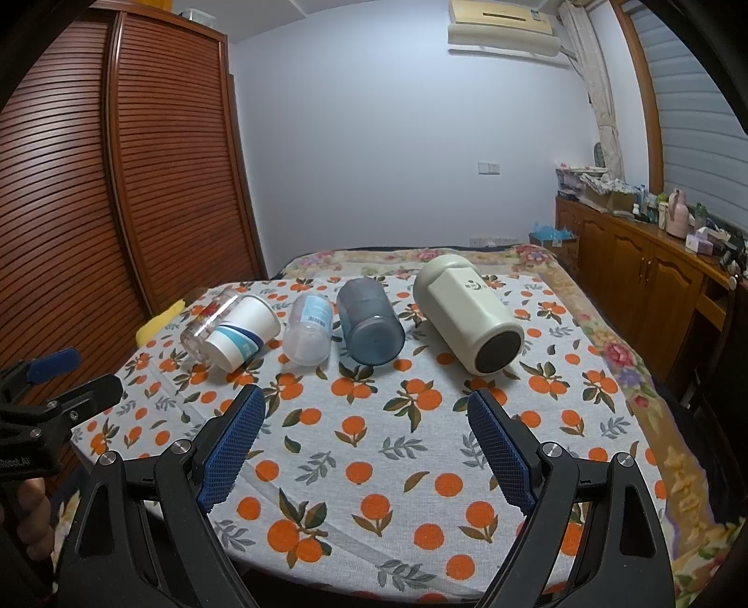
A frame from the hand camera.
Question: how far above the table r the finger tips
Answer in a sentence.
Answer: The fingertips are 11.3 cm off the table.

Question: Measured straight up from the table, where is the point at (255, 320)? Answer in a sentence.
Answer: The point at (255, 320) is 5.0 cm above the table.

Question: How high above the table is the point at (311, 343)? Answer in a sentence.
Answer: The point at (311, 343) is 3.1 cm above the table.

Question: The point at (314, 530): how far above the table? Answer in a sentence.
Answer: Relative to the table, the height of the point at (314, 530) is 0.0 cm.

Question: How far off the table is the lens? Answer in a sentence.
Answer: The lens's height over the table is 20.9 cm.

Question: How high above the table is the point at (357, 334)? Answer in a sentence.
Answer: The point at (357, 334) is 4.6 cm above the table.

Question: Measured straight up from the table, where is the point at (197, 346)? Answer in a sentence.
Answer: Relative to the table, the height of the point at (197, 346) is 3.3 cm.

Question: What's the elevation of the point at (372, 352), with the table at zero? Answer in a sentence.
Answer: Relative to the table, the height of the point at (372, 352) is 2.0 cm.

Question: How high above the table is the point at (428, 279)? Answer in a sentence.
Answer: Measured up from the table, the point at (428, 279) is at 7.0 cm.

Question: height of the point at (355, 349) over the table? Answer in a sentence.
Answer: Relative to the table, the height of the point at (355, 349) is 2.8 cm.

